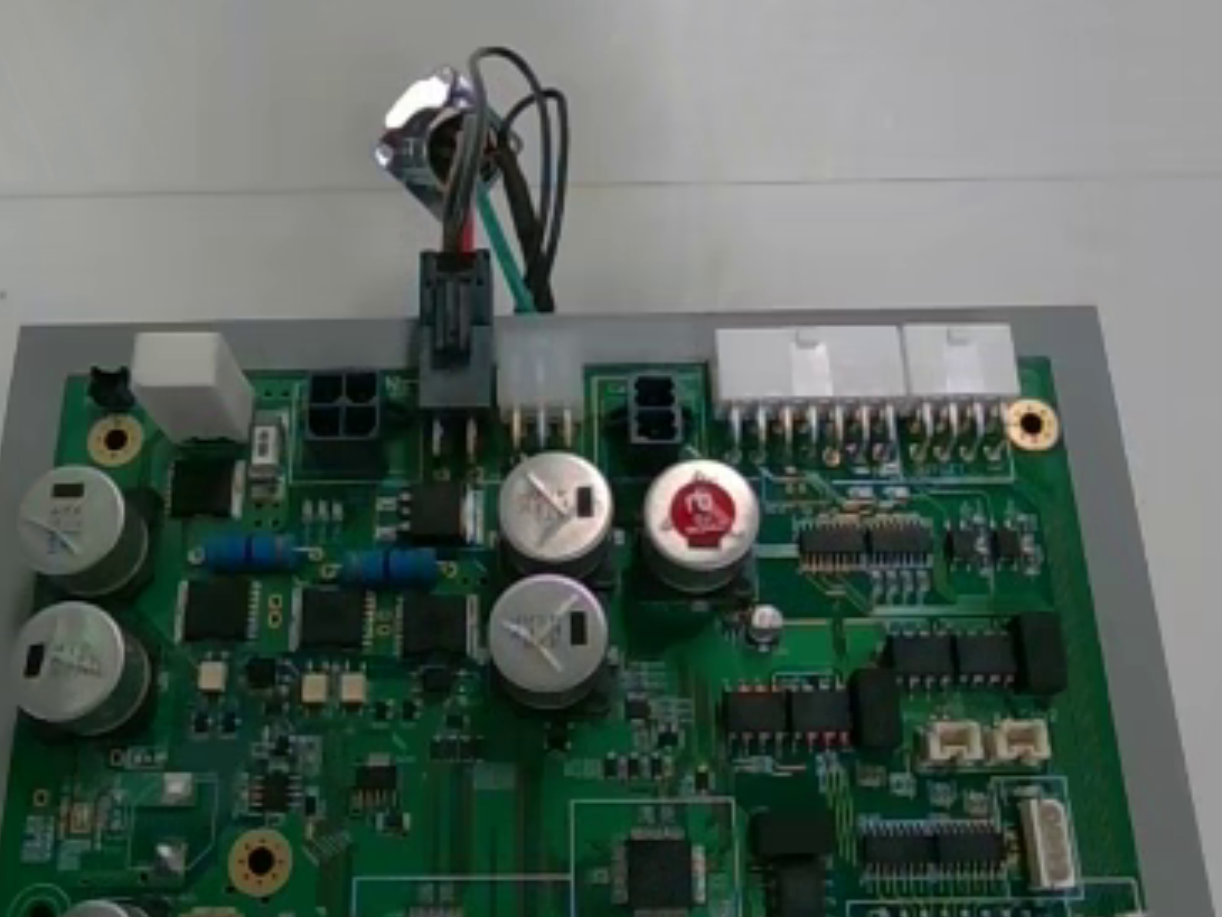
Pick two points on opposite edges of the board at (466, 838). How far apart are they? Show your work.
Physical size ≈ 17.3 cm
Endpoints: (0, 836), (1131, 841)
Size in the image = √((1131 - 0)² + (841 - 836)²) = 1131 px
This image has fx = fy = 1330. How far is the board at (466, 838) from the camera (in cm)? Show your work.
Distance = focal length × physical size / size in the image = 1330 × 17.3 / 1131 = 20.3 cm
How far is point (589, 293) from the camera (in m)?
0.395
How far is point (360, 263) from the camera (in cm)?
40.2
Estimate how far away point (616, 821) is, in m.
0.202
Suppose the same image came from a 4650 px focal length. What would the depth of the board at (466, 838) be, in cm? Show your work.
Distance = focal length × physical size / size in the image = 4650 × 17.3 / 1131 = 71.1 cm
